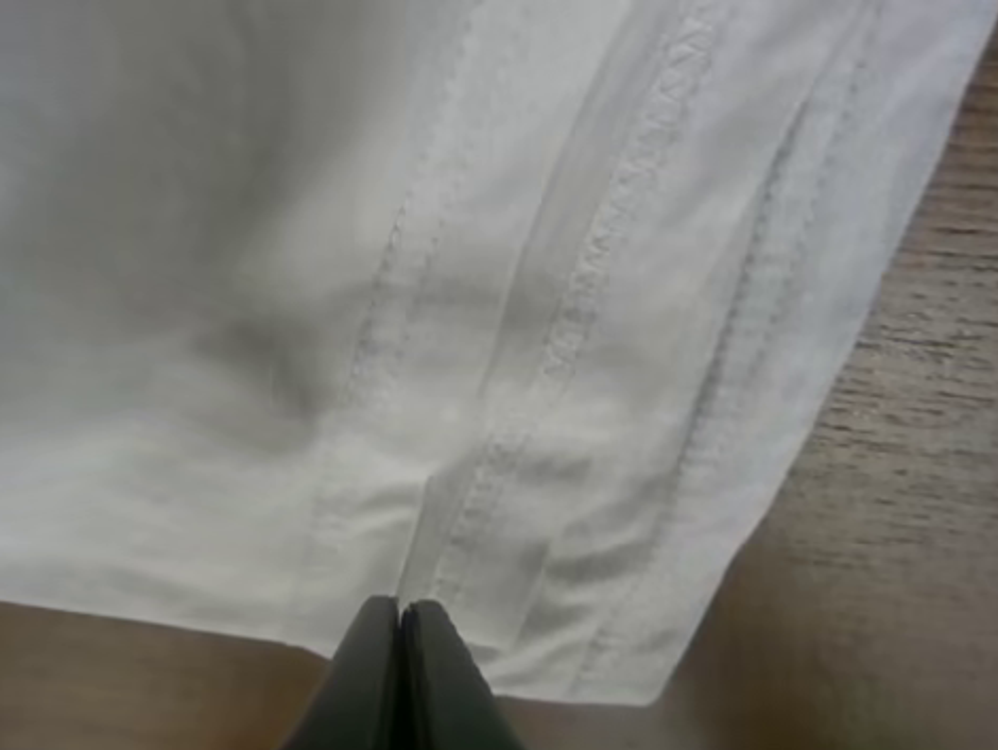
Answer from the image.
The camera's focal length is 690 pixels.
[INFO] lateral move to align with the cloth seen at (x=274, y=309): Left by 2.0 centimetres.
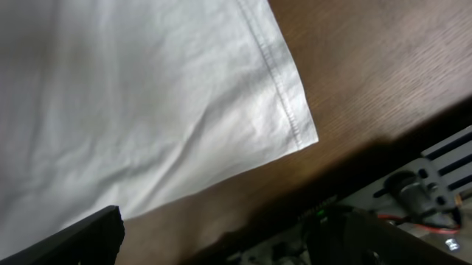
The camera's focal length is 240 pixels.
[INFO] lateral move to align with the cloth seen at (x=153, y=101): Left by 7.6 centimetres.
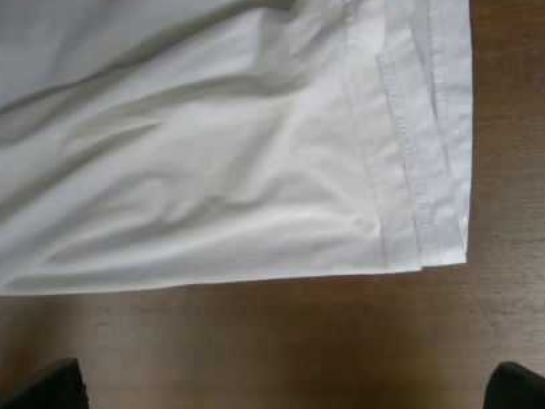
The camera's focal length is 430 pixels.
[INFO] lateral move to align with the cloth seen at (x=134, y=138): Left by 9.9 centimetres.
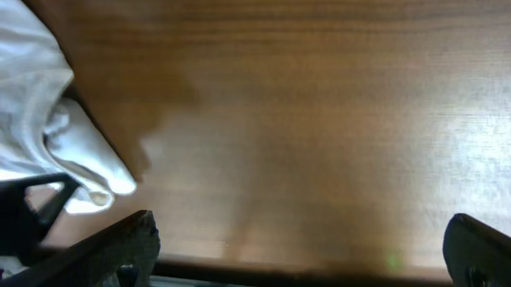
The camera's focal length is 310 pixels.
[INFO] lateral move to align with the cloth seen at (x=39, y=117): Left by 25.3 centimetres.
